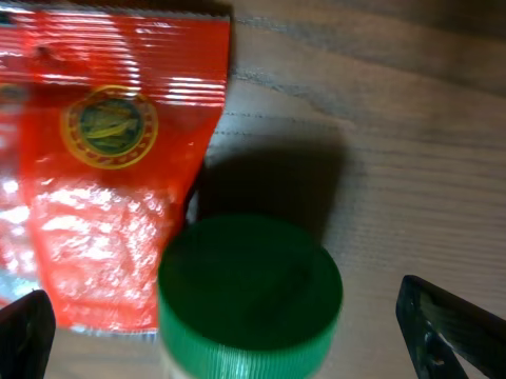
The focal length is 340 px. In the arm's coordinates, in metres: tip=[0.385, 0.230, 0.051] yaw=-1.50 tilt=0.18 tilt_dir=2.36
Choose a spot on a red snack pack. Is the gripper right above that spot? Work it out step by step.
Red snack pack: pixel (67, 96)
Where the gripper would land: (236, 196)
Gap right in the picture ~ -0.054 m
Gap up in the picture ~ 0.047 m
Picture right, in the arm's axes = (cos(yaw), sin(yaw)) = (cos(-1.50), sin(-1.50)) = (0.071, -0.997)
Picture up, in the arm's axes = (-sin(yaw), cos(yaw)) = (0.997, 0.071)
Move = gap right * picture right + gap up * picture up = -0.054 * (0.071, -0.997) + 0.047 * (0.997, 0.071) = (0.043, 0.057) m
New position = tip + move = (0.385, 0.230) + (0.043, 0.057) = (0.428, 0.287) m
Length of the move = sqrt(0.043**2 + 0.057**2) = 0.071 m
Lined up (within 0.02 m)? 0.071 >= 0.02, so no
